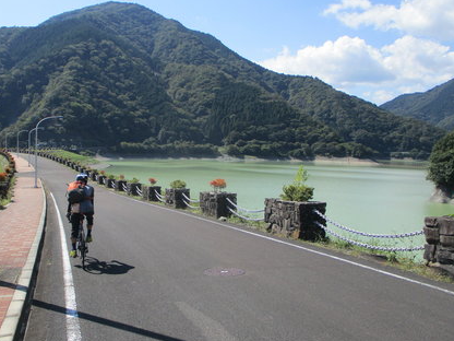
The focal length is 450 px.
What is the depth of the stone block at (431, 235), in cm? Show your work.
Edges: (431, 227), (431, 243)
True span ≈ 26.1 cm
Span in the image = 243 - 227 = 16 px
Depth = focal length · true span / span in the image = 450 · 26.1 / 16 = 734.1 cm
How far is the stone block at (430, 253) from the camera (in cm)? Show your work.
Edges: (430, 244), (428, 262)
True span ≈ 29.9 cm
Span in the image = √((430 - 428)² + (262 - 244)²) = 18 px
Depth = focal length · true span / span in the image = 450 · 29.9 / 18 = 747.5 cm
